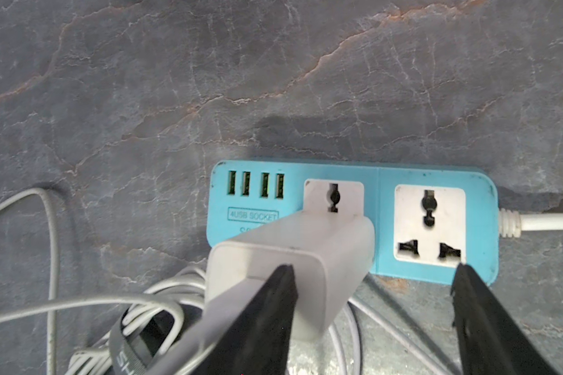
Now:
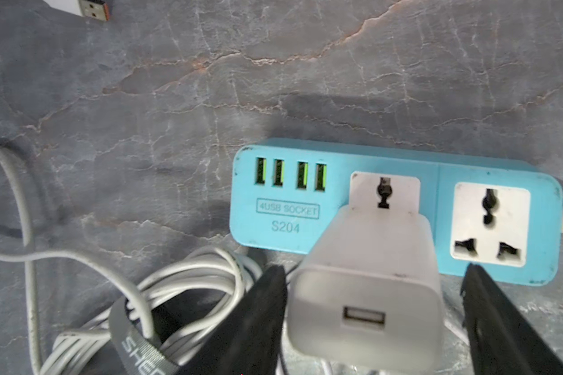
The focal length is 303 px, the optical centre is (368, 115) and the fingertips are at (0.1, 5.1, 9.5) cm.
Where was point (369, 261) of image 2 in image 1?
[280, 241]
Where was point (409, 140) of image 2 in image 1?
[362, 160]
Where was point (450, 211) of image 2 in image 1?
[392, 212]
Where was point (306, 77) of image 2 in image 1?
[275, 111]
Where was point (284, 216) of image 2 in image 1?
[250, 222]
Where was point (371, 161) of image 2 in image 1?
[321, 169]
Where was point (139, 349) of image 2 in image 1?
[129, 363]
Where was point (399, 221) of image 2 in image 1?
[339, 219]
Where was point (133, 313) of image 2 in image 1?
[126, 328]
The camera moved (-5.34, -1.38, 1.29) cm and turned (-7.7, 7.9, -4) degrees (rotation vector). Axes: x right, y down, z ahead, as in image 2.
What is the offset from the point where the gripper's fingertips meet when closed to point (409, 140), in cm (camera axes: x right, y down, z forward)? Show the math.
In image 1: (362, 160)
Lens distortion: small
Corrected for the turn = (362, 160) rotated by (7.7, -7.9, 4) degrees = (318, 117)
Parallax in x = 318 - 409 = -91 px
Pixels from centre = 318 - 368 = -50 px
Depth = (focal length * move right - pixels from centre * move ahead) / parallax = (303 * (-5.34) - (-50) * 1.29) / (-91) = (-1618.02 - (-64.5)) / (-91) = -1553.52 / (-91) = 17.1 cm
Right of the camera = (x - centre x) * depth / focal length = (409 - 368) * 17.1 / 303 = 2.3 cm
Down from the camera = (y - centre y) * depth / focal length = (140 - 115) * 17.1 / 303 = 1.4 cm
From the fingertips = (right, down, depth) - fingertips = (2.3, 1.4, 17.1) - (0.1, 5.1, 9.5) = (2.2, -3.7, 7.6) cm
Would the fingertips close on that exact spot? no
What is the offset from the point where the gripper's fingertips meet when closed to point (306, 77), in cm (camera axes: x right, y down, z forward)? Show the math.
In image 1: (275, 111)
Lens distortion: small
Corrected for the turn = (275, 111) rotated by (7.7, -7.9, 4) degrees = (227, 60)
Parallax in x = 227 - 306 = -79 px
Pixels from centre = 227 - 368 = -141 px
Depth = (focal length * move right - pixels from centre * move ahead) / parallax = (303 * (-5.34) - (-141) * 1.29) / (-79) = (-1618.02 - (-181.89)) / (-79) = -1436.13 / (-79) = 18.2 cm
Right of the camera = (x - centre x) * depth / focal length = (306 - 368) * 18.2 / 303 = -3.7 cm
Down from the camera = (y - centre y) * depth / focal length = (77 - 115) * 18.2 / 303 = -2.3 cm
From the fingertips = (right, down, depth) - fingertips = (-3.7, -2.3, 18.2) - (0.1, 5.1, 9.5) = (-3.8, -7.4, 8.7) cm
Would the fingertips close on that exact spot? no
